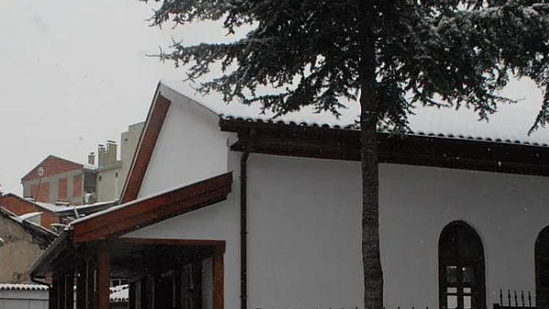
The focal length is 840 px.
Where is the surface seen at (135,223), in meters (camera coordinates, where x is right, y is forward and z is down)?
(-1.90, 11.46, 0.94)

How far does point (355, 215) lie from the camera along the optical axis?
1301 centimetres

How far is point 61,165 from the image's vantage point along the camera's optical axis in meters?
58.3

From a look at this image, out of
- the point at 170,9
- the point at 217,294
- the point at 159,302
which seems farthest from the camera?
the point at 159,302

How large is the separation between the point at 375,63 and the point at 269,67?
1202 mm

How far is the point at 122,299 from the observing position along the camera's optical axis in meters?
26.3

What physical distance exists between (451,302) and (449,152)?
3028mm

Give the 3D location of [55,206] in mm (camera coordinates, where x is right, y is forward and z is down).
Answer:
(-12461, 47722, 2976)

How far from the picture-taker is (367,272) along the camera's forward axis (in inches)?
357

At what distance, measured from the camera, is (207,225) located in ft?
39.7

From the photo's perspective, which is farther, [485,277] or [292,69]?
[485,277]

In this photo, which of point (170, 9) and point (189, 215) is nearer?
point (170, 9)

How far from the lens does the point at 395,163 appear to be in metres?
13.3

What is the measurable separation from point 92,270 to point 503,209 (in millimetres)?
6766

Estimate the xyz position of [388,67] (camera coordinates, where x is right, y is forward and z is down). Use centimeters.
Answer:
(128, 958, -98)

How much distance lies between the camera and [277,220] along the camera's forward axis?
1253 cm

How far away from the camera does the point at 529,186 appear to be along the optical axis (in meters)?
14.2

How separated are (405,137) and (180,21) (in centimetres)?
496

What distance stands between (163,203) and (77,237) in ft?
4.20

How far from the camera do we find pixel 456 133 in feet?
43.9

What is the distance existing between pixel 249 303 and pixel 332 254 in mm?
1537

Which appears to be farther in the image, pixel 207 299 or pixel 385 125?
pixel 207 299

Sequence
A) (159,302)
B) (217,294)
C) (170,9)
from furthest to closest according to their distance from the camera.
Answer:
(159,302)
(217,294)
(170,9)
